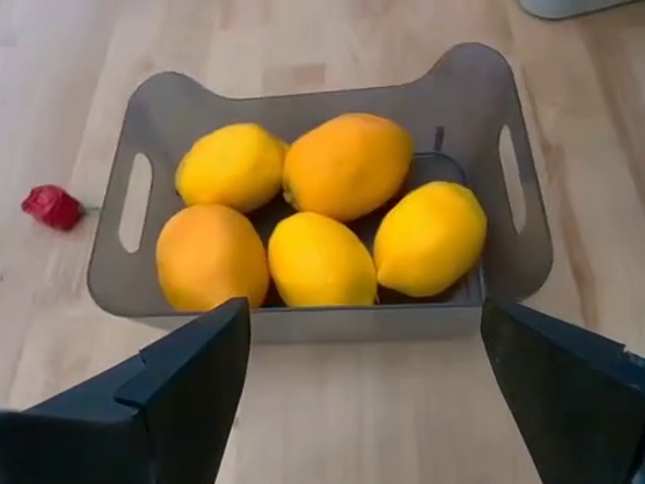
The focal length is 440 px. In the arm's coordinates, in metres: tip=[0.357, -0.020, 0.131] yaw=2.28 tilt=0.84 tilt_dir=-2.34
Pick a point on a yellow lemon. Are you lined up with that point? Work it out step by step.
Yellow lemon: pixel (231, 167)
Spot straight below the gripper: (372, 407)
Error right in the picture ≈ -0.072 m
Error up in the picture ≈ 0.120 m
Picture right, in the arm's axes = (cos(yaw), sin(yaw)) = (cos(2.28), sin(2.28)) = (-0.651, 0.759)
Picture up, in the arm's axes = (-sin(yaw), cos(yaw)) = (-0.759, -0.651)
Move = error right × picture right + error up × picture up = -0.072 × (-0.651, 0.759) + 0.120 × (-0.759, -0.651) = (-0.044, -0.133) m
Target = tip + move = (0.357, -0.020) + (-0.044, -0.133) = (0.313, -0.153) m
Length of the move = √((-0.044)² + (-0.133)²) = 0.140 m
Lined up (within 0.02 m)? 0.140 ≥ 0.02, so no
